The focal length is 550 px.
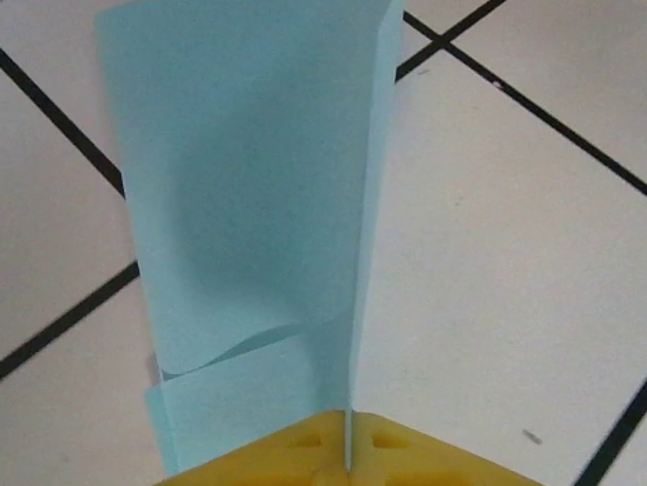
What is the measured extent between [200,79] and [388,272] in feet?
0.237

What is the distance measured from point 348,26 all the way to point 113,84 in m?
0.069

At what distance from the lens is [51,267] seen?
0.407ft

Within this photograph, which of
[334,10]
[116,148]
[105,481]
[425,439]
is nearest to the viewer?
[425,439]

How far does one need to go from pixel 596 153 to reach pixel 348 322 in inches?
3.40

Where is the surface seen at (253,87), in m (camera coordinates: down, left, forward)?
(-0.041, 0.019, 0.145)

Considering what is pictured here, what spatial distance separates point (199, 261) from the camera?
12.4cm

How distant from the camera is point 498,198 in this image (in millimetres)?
140

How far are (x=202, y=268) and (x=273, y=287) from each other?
0.66 inches

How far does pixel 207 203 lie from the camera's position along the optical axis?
13.0 centimetres

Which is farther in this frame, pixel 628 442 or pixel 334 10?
pixel 334 10

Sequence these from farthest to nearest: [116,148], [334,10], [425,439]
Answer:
[334,10]
[116,148]
[425,439]

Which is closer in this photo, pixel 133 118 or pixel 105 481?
pixel 105 481

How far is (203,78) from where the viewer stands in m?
0.147

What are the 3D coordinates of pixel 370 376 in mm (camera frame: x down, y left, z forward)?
(28, -10, 117)

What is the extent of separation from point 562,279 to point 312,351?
0.063 metres

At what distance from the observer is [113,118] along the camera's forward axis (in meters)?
0.144

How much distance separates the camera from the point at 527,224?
137mm

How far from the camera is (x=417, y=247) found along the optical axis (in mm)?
132

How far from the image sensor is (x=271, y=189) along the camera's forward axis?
0.133 meters

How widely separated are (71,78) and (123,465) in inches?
4.06

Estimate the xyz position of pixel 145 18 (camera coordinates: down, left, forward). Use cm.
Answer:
(-6.6, 5.2, 16.0)
